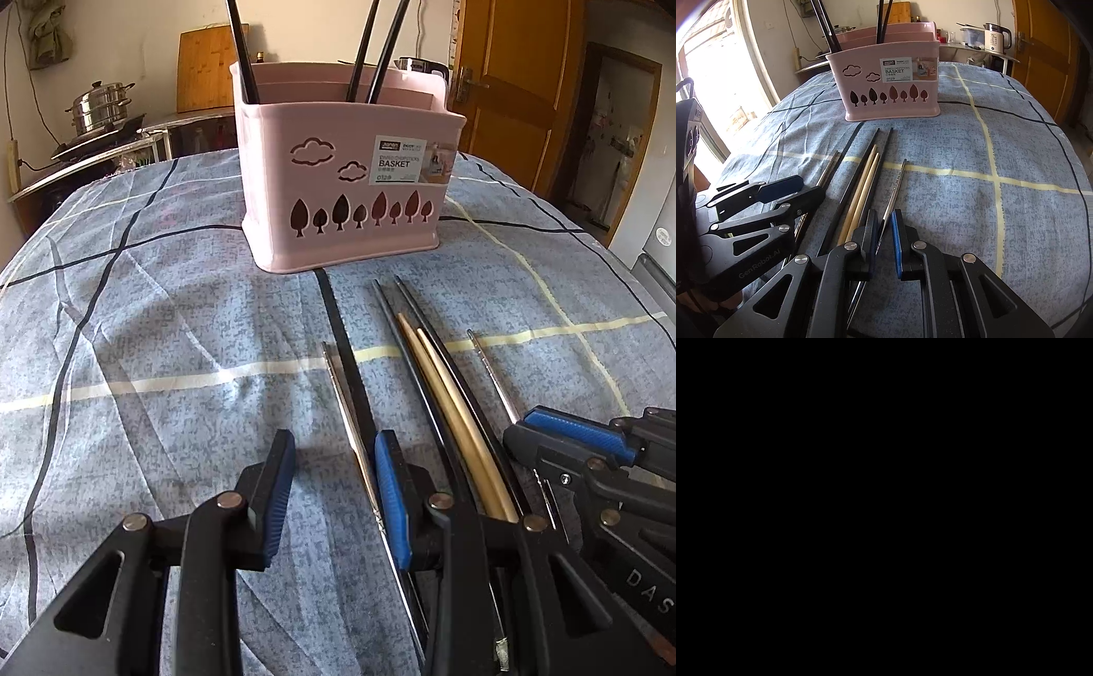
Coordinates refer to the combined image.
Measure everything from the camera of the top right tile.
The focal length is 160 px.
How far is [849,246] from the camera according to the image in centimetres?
7.7

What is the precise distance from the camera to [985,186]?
126 mm

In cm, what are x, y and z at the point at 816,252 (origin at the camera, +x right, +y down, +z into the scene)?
(-5.6, 6.5, 11.4)

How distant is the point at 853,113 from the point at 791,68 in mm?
1400

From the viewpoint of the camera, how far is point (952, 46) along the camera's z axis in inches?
28.83

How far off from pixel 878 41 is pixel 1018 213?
256mm

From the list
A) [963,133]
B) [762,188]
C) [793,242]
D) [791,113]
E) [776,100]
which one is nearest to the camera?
[793,242]

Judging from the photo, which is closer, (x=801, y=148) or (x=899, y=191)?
(x=899, y=191)

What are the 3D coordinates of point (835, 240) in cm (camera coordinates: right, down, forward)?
(-4.0, 5.4, 12.1)

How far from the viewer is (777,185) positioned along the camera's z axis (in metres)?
0.14

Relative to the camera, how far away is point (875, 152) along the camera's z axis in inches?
6.89

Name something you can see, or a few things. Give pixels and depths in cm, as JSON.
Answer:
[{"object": "metal chopstick", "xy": [897, 182], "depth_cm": 14.7}]

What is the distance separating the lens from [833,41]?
16.1cm

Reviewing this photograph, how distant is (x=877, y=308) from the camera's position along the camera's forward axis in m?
0.08

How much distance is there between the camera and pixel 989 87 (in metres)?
0.27

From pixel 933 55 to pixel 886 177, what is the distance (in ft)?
0.51

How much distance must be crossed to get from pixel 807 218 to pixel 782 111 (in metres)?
0.34

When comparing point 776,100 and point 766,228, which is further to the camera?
point 776,100
